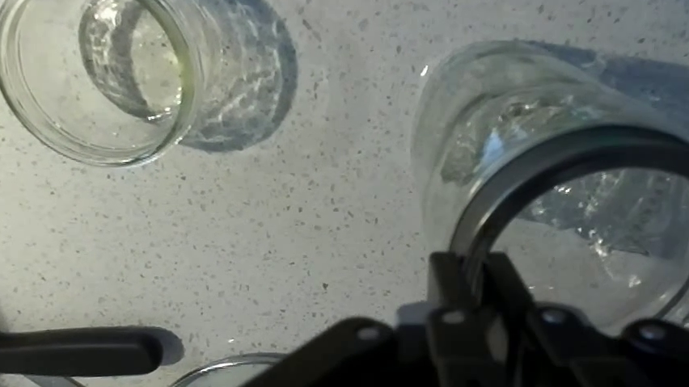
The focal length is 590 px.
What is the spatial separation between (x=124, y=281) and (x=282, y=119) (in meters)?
0.146

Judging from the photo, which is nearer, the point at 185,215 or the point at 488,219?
the point at 488,219

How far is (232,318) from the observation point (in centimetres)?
37.6

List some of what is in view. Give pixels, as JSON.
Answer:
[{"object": "small glass jar", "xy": [112, 73]}, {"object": "dark ring", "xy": [617, 146]}]

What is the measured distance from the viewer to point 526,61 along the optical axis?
0.971 ft

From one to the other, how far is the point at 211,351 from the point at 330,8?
227 mm

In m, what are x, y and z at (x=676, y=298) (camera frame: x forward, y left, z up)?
(0.195, -0.112, -0.035)

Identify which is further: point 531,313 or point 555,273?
point 555,273

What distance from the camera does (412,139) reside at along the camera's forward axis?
12.90 inches

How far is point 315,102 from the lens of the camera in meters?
0.323

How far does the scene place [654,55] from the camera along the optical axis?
1.007 ft

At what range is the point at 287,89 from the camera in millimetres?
321

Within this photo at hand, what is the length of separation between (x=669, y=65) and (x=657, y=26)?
0.072ft

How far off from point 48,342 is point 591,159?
1.133ft

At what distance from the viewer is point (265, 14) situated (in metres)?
0.307

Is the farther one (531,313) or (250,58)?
(250,58)

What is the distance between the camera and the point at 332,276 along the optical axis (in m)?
0.362

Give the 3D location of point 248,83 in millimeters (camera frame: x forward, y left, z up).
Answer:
(320, 51, 58)
